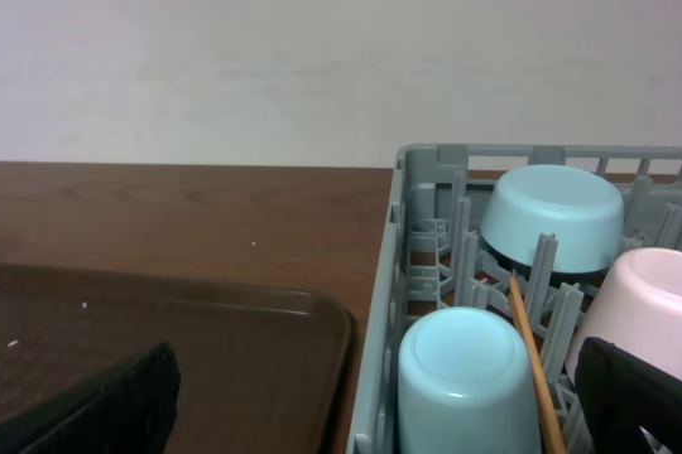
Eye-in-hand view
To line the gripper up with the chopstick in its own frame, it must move 127 mm down.
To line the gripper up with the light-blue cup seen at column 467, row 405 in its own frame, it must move 58 mm down.
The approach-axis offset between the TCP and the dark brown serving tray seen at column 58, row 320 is 208 mm.
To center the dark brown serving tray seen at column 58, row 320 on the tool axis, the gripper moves 266 mm left and 148 mm down.
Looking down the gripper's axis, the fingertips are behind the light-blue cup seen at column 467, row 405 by 43 mm.
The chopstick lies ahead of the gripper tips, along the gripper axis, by 93 mm.
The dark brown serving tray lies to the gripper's left.
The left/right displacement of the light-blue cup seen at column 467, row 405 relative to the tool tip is 38 mm right.
